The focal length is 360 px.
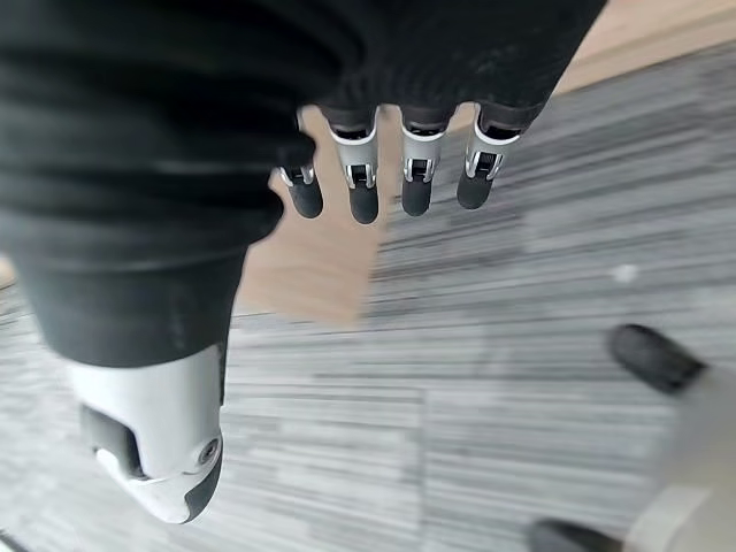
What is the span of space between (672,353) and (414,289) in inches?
15.14

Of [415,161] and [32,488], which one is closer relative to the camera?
[415,161]

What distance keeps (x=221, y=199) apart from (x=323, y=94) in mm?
26

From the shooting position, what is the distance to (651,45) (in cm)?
52.1

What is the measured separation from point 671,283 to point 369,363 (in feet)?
1.592

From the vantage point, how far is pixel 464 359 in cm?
62.6

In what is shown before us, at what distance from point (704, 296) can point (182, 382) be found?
64.8 cm

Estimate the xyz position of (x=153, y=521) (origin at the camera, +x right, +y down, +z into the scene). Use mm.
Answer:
(-523, 611, 976)

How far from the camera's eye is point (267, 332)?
2.890 ft

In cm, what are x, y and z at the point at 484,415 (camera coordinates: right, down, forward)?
(22.1, 19.9, 59.3)

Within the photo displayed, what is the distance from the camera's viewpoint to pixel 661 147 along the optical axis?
0.537 meters

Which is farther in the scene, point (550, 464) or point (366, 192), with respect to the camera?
point (550, 464)

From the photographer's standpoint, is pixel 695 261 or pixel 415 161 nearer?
pixel 415 161

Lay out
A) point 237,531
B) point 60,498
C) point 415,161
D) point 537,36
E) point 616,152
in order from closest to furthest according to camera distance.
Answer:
1. point 537,36
2. point 415,161
3. point 616,152
4. point 237,531
5. point 60,498

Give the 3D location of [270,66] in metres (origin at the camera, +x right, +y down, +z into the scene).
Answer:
(-0.011, -0.031, 0.049)

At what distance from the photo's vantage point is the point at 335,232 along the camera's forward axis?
1.989 feet

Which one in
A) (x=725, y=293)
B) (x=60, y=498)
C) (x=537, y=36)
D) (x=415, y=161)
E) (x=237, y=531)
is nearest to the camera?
(x=537, y=36)

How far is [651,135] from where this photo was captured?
547mm

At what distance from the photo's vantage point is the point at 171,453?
2.97 inches

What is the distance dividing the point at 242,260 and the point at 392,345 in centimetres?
65.2

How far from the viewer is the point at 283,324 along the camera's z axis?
86.0cm

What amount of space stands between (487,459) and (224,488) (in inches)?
24.24

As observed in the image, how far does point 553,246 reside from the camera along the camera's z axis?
587mm
